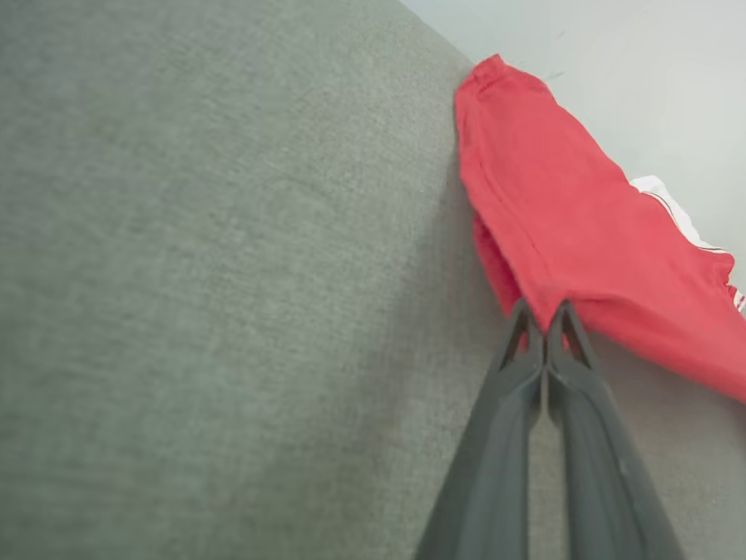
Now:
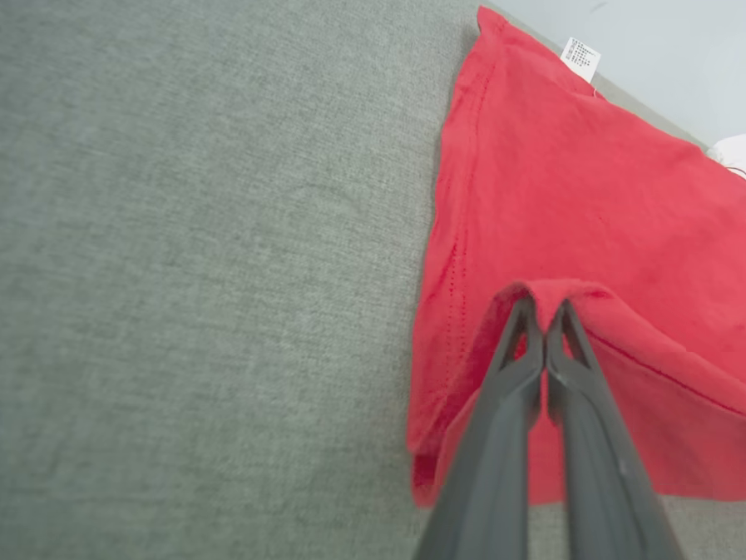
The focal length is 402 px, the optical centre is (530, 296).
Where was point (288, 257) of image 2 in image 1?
[262, 243]
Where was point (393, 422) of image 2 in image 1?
[356, 421]
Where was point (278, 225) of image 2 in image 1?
[255, 211]
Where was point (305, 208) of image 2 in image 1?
[284, 199]
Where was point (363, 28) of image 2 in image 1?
[351, 50]
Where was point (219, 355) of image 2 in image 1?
[179, 332]
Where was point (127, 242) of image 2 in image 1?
[92, 202]
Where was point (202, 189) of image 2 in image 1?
[180, 164]
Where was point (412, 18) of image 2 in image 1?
[396, 51]
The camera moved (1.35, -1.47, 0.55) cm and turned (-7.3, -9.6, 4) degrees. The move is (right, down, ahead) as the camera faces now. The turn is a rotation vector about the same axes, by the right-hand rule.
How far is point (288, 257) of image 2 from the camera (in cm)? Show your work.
Same point in image 1: (262, 243)
Lens distortion: small
Corrected for the turn = (262, 243) rotated by (7.3, 9.6, -4) degrees = (341, 212)
Shift in x = 341 - 288 = 53 px
Pixels from centre = 341 - 530 = -189 px
Depth = (focal length * move right - pixels from centre * move ahead) / shift = (402 * 1.35 - (-189) * 0.55) / 53 = (542.7 - (-103.95)) / 53 = 646.65 / 53 = 12.2 cm
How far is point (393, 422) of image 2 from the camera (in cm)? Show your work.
Same point in image 1: (356, 421)
Lens distortion: small
Corrected for the turn = (356, 421) rotated by (7.3, 9.6, -4) degrees = (442, 370)
Shift in y = 370 - 422 = -52 px
Pixels from centre = 370 - 296 = 74 px
Depth = (focal length * move down - pixels from centre * move ahead) / shift = (402 * (-1.47) - 74 * 0.55) / (-52) = (-590.94 - 40.7) / (-52) = -631.64 / (-52) = 12.1 cm
